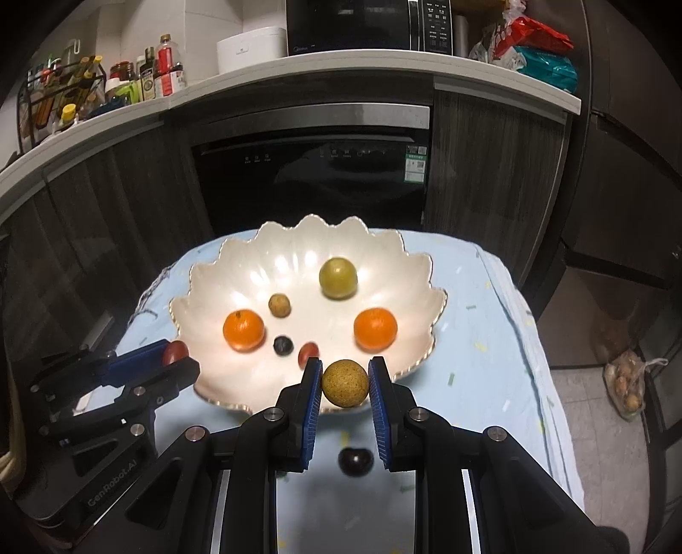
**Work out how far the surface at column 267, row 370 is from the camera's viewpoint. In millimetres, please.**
248

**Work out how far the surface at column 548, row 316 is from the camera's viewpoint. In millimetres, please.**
539

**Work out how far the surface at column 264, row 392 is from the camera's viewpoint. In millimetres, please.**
224

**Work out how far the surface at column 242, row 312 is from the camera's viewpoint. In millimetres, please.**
261

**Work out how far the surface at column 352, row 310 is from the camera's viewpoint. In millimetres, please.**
307

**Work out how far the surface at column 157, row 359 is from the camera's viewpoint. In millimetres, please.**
133

